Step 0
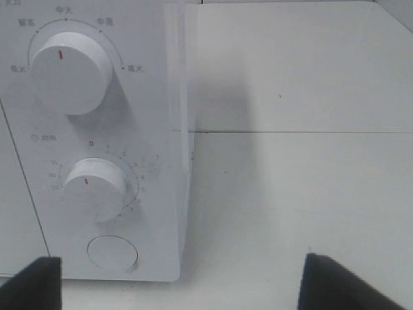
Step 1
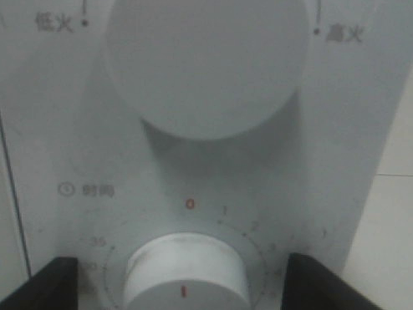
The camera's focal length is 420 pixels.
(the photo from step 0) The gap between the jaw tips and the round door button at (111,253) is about 17.9 centimeters.
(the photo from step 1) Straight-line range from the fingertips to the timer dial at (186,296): 1.5 centimeters.
